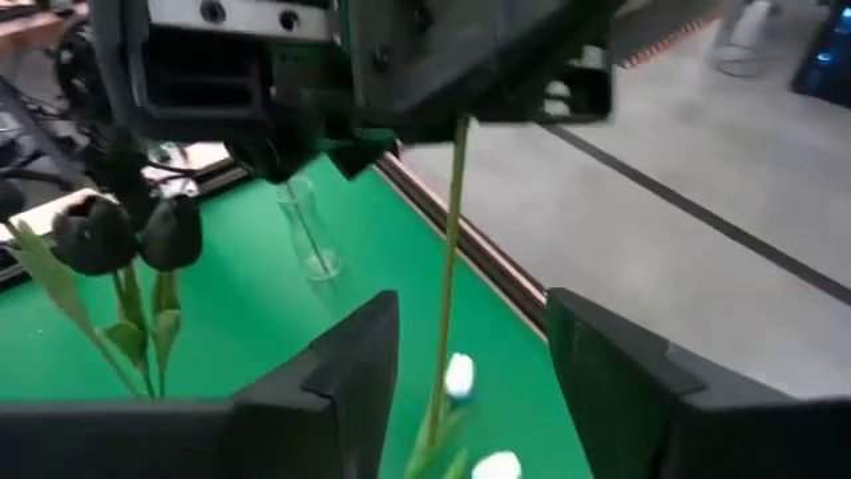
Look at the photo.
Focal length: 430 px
Operator: In a left-right flipped copy of this picture, which side would the stem near column 432, row 434 be on relative to the leaf near column 122, row 333, left or right?
Robot: Left
Operator: Between the leaf near column 122, row 333 and the image centre, which has the larger pixel x-coordinate, the centre or the object?
Robot: The centre
Operator: Tearing strips off a print of this image starting at its bottom, which of the leaf near column 122, row 333 or the stem near column 432, row 434 is torn away first?
Robot: The stem
